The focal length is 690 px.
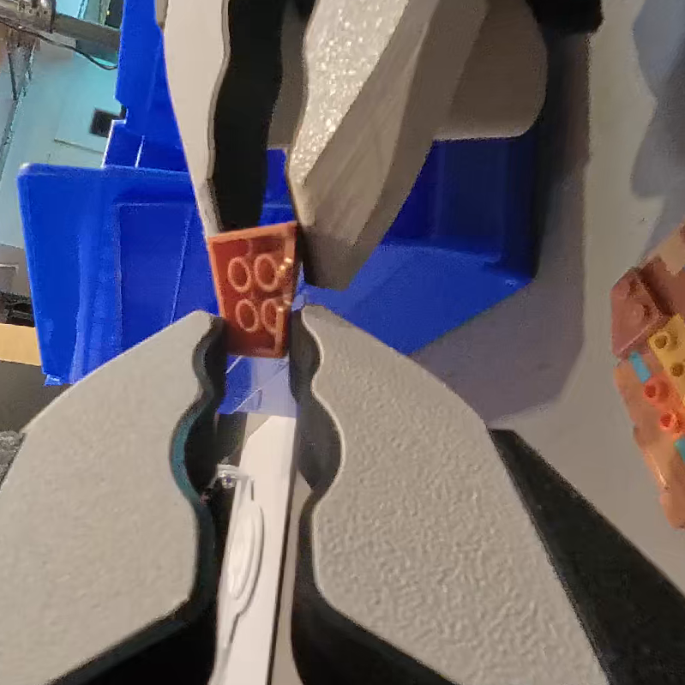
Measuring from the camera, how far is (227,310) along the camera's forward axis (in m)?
0.131

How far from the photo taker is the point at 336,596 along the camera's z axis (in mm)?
71

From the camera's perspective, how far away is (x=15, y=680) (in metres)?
0.059

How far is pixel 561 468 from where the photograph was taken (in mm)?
224

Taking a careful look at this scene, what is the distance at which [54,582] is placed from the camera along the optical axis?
69 mm
